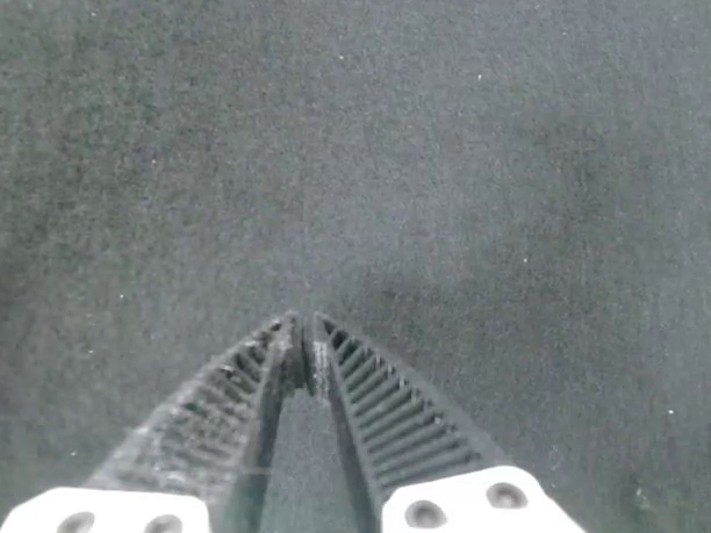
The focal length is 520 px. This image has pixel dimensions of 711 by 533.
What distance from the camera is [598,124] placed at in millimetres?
210

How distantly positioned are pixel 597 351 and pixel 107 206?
171 millimetres

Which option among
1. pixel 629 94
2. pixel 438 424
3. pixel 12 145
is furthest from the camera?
pixel 629 94

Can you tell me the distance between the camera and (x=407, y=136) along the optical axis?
0.189m

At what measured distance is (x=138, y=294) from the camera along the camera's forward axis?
0.156m

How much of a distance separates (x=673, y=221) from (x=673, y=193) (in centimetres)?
1.2

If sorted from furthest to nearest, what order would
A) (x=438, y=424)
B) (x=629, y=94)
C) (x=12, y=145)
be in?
1. (x=629, y=94)
2. (x=12, y=145)
3. (x=438, y=424)

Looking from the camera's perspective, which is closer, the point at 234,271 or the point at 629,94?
the point at 234,271

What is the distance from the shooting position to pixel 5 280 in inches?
5.76

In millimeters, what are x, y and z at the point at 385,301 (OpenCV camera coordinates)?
(10, 11, 172)

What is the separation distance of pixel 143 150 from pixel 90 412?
0.079 metres

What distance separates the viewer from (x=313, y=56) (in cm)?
18.8

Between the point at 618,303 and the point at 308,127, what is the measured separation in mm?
131

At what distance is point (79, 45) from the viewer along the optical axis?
170mm

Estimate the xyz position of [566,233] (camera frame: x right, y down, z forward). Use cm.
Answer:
(7.9, -1.2, 19.6)

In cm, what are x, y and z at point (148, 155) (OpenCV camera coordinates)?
(-6.5, -3.5, 16.6)

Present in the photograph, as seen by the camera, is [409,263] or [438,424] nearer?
[438,424]

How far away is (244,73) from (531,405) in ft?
0.488

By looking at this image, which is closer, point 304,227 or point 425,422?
point 425,422

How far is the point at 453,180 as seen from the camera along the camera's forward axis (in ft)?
0.622

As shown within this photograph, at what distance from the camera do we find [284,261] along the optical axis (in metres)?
0.167

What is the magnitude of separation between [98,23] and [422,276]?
135 mm

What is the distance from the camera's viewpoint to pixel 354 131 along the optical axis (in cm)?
18.5
